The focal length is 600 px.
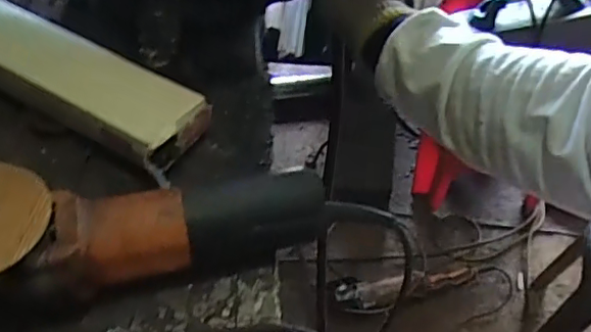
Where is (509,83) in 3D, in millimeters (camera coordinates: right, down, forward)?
(151, -58, 423)

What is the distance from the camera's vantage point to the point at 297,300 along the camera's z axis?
1.197m

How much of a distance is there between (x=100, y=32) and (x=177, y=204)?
0.310 meters

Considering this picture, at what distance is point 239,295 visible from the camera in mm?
453

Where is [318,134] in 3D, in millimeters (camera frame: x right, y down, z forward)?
(68, -91, 1727)

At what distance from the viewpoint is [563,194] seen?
393 mm

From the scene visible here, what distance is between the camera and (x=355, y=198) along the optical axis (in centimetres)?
146.2

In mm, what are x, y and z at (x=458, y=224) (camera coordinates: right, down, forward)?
(436, 155, 1600)

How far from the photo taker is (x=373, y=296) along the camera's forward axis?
138.9cm

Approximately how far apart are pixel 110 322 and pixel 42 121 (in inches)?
8.19

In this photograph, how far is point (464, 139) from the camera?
0.454 metres

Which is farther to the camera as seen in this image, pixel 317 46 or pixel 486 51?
pixel 317 46

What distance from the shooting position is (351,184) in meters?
1.446

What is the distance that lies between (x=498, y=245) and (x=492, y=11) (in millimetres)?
590

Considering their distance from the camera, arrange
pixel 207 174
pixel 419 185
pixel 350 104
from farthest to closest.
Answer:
pixel 419 185 > pixel 350 104 > pixel 207 174

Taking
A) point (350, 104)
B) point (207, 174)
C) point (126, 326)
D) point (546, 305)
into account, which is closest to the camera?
point (126, 326)

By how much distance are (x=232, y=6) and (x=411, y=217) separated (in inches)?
44.87

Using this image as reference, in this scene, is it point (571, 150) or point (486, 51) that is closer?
point (571, 150)

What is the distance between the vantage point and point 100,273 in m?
0.411

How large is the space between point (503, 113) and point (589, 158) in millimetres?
65

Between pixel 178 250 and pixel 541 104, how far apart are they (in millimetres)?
268

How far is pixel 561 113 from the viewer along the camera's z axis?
0.394m

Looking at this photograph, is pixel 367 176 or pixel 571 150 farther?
pixel 367 176
